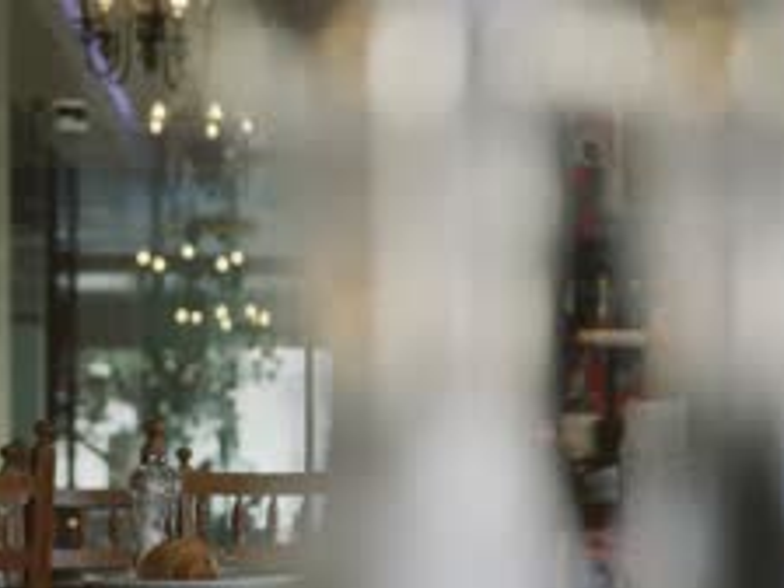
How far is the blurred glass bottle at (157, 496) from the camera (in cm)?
511.1
